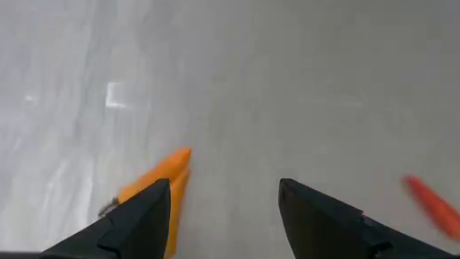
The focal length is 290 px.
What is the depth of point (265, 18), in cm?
25.5
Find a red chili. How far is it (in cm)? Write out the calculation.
Position in the image: (437, 209)
Endpoints: (428, 218), (444, 200)
Size in the image = sqrt((444 - 428)^2 + (218 - 200)^2) = 24 px
Real size ≈ 1.7 cm
Depth = focal length * real size / size in the image = 290 * 1.7 / 24 = 20.5 cm
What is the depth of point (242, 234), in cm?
18.4
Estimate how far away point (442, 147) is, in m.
0.241
